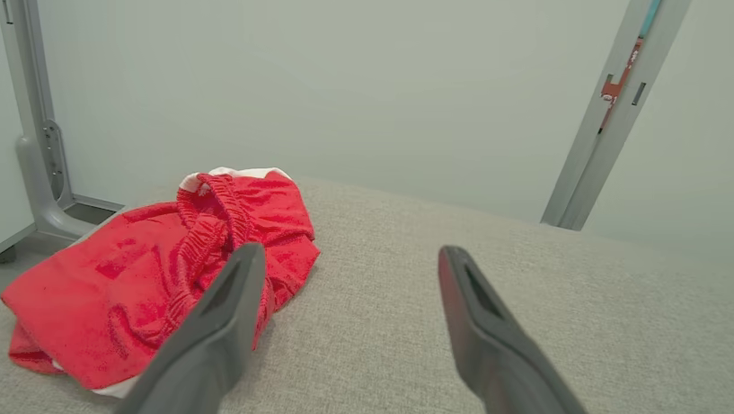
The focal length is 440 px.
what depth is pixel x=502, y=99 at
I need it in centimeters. Roughly 73 cm.
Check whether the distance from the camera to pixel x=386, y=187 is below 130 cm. Yes.
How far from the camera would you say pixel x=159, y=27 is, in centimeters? Depth: 75 cm.
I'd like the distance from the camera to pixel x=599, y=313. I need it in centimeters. Somewhere near 34 cm.
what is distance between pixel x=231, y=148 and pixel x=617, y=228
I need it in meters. They're about 0.71 m apart.
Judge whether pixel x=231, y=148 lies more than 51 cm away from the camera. Yes.
